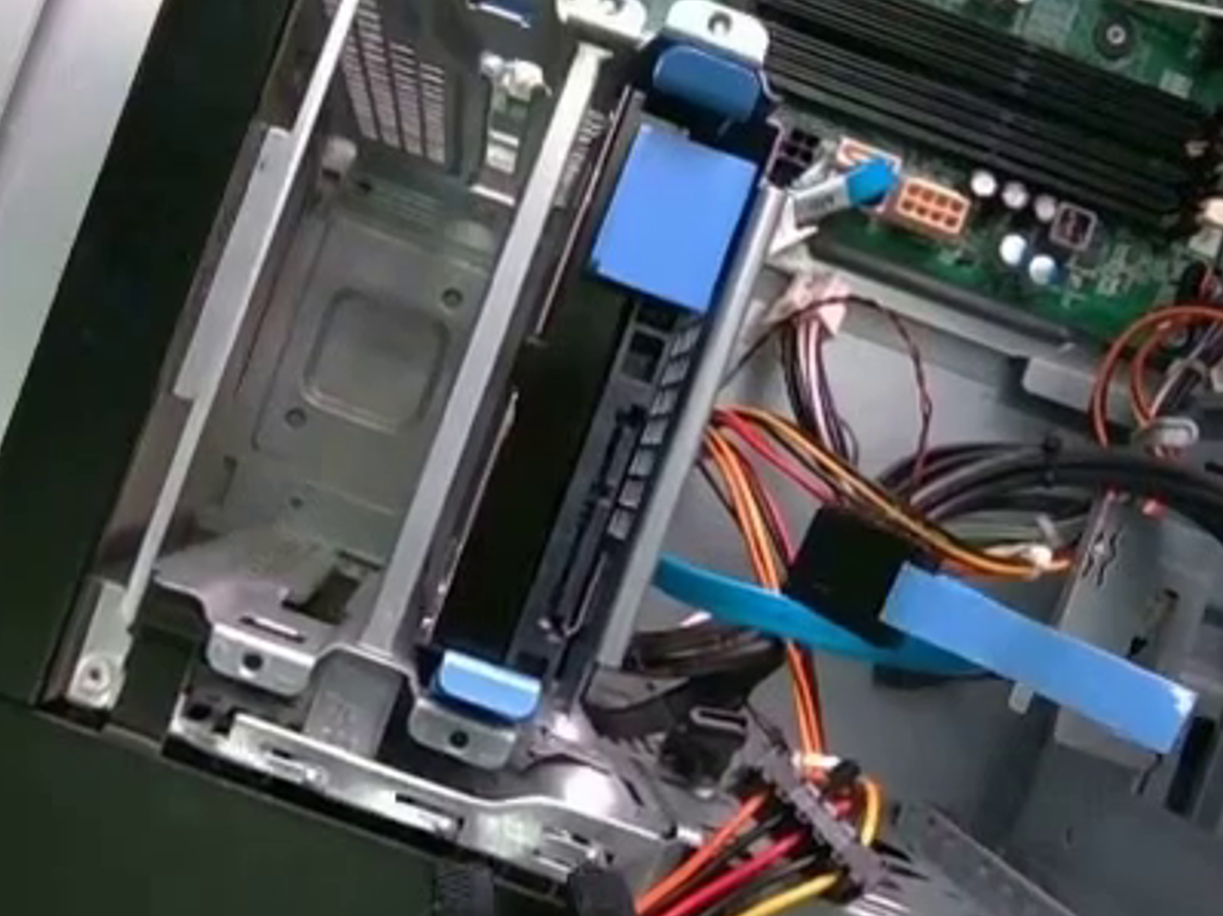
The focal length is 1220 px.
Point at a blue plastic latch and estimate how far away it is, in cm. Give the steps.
Position in the image: (467, 681)
Edges: (436, 671), (537, 705)
Apparent size = sqrt((537 - 436)^2 + (705 - 671)^2) = 107 px
Real size ≈ 1.7 cm
Depth = focal length * real size / apparent size = 1220 * 1.7 / 107 = 19.4 cm
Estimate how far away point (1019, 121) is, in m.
0.331
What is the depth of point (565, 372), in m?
0.202
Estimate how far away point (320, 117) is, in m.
0.194
